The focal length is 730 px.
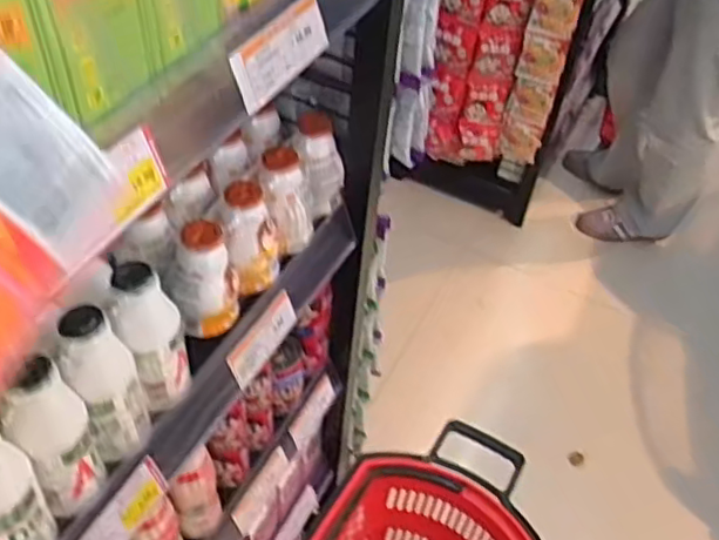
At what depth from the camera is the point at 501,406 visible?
2.336 metres

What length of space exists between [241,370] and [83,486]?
6.83 inches

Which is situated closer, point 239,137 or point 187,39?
point 187,39

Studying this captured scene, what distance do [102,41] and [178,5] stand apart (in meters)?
0.060

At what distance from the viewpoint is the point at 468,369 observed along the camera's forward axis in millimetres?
2302

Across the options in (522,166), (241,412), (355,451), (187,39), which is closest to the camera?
(187,39)

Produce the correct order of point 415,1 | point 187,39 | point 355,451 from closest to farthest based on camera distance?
1. point 187,39
2. point 415,1
3. point 355,451

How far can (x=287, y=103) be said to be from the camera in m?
0.761

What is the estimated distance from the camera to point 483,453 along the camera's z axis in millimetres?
1212

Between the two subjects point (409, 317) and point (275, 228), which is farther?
point (409, 317)

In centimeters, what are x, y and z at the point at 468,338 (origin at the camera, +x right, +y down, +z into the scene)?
(33.8, 21.2, 226.3)

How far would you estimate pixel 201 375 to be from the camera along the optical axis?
0.608 m

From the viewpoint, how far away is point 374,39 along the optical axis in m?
0.614

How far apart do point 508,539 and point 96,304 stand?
858mm

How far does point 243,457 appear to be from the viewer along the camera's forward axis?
817 mm

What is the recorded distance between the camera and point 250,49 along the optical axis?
1.495 feet

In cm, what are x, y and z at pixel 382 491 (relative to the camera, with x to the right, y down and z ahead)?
(4.0, 37.3, 123.3)

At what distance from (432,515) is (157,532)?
0.633 m

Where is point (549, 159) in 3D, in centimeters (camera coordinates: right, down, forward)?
(59.8, -34.9, 230.2)

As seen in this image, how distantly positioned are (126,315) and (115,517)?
156mm

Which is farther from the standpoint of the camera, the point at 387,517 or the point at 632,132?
the point at 632,132

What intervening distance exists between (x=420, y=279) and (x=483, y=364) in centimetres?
34.2

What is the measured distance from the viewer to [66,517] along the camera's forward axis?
1.657 ft
